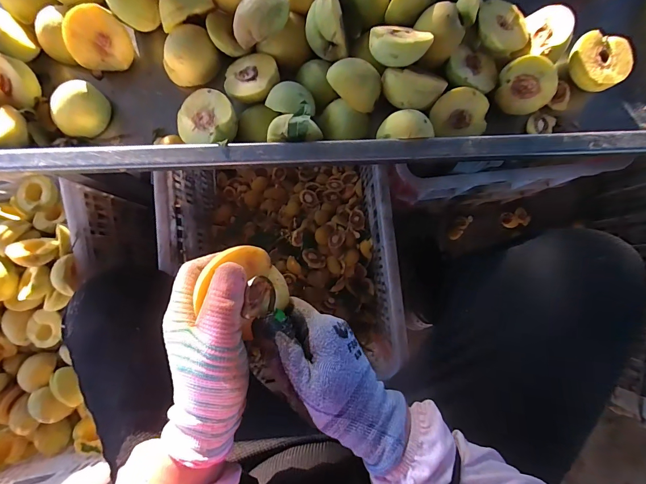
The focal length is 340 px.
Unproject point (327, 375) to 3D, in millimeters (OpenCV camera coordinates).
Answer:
(4, 97, 244)

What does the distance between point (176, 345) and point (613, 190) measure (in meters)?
0.89

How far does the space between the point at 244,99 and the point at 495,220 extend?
0.66 m

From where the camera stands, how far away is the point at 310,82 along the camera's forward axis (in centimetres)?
38.0

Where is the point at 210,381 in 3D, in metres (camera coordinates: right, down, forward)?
(-0.075, 0.094, 0.225)

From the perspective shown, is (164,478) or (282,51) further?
(282,51)

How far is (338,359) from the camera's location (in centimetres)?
25.0

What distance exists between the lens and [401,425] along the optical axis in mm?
257

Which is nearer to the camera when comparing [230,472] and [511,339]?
[230,472]

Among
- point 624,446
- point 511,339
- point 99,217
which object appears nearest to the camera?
point 511,339

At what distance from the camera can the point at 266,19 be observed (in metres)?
0.35

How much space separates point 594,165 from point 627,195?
0.919 feet

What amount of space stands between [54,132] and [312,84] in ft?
1.02

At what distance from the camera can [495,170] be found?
1.666 ft

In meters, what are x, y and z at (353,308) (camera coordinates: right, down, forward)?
(0.057, 0.126, 0.633)

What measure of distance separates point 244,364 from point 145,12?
1.298ft

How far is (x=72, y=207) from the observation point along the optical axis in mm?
525

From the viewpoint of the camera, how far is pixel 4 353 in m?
0.59

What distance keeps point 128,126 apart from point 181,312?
0.29 m

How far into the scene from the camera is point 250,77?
37.7 cm

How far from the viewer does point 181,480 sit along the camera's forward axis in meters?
0.23

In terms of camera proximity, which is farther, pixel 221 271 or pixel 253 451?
pixel 253 451

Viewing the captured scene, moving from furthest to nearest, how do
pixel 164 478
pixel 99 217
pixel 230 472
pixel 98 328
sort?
pixel 99 217 > pixel 98 328 > pixel 230 472 > pixel 164 478
